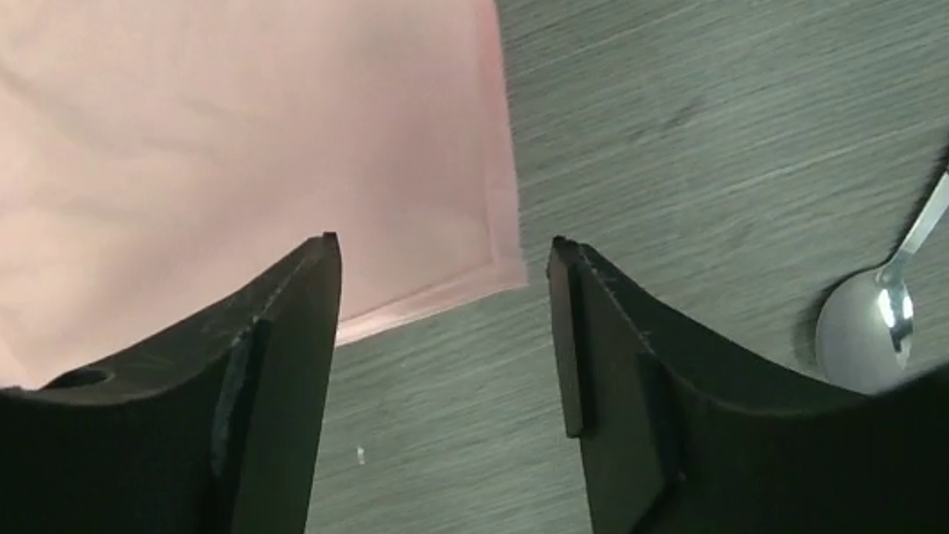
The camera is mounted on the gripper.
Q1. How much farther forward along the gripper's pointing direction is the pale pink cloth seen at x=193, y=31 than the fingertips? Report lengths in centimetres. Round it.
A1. 13 cm

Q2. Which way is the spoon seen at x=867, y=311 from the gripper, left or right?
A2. right

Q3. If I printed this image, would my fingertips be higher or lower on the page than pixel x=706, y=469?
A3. higher

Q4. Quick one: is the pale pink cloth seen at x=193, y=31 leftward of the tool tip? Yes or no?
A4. yes

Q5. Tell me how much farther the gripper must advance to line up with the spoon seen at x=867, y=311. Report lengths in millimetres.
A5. 48 mm

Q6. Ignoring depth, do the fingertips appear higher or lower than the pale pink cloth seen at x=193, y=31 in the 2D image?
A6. lower

